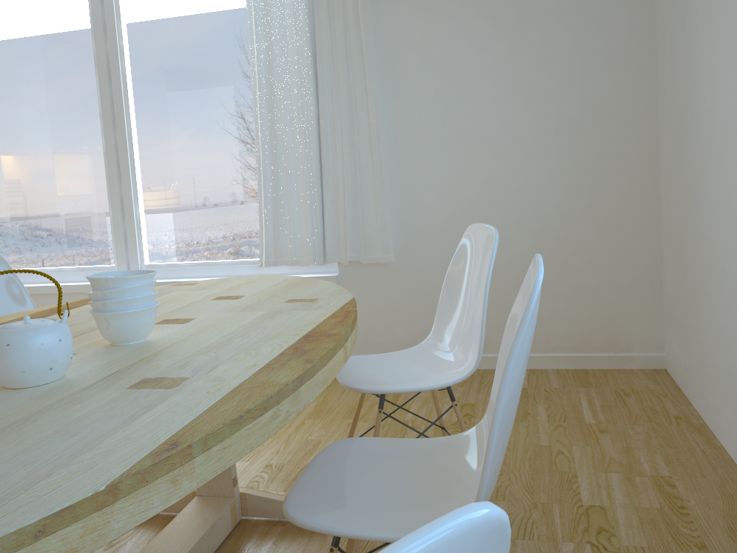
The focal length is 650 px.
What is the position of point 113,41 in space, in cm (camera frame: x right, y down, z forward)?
(-153, -141, 386)

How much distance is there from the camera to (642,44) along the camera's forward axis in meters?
3.16

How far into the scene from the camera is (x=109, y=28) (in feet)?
12.6

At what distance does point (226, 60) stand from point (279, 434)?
2175mm

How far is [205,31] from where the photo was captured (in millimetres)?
3750

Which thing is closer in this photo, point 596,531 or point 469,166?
point 596,531

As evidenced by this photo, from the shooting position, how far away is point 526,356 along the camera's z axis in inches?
43.9

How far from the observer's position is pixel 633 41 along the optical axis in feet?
10.4

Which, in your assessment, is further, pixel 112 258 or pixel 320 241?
pixel 112 258

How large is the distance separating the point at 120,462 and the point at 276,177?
2.86 m

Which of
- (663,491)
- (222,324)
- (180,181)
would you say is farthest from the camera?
(180,181)

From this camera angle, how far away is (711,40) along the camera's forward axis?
2.27 meters

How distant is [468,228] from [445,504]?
3.57 feet

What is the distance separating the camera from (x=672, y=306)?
123 inches

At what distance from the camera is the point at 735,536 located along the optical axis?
6.15 ft

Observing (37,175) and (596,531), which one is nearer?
(596,531)

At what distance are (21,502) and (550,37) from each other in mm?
3186

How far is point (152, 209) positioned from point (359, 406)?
2408mm

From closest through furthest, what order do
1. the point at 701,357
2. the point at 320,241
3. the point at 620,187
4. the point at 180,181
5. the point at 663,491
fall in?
the point at 663,491 < the point at 701,357 < the point at 620,187 < the point at 320,241 < the point at 180,181

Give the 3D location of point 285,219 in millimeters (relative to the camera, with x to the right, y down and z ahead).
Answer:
(-456, -316, 3608)

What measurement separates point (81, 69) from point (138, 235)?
3.53 feet

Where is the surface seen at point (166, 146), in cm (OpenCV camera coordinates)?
(-122, -78, 392)

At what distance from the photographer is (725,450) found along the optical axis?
2411mm
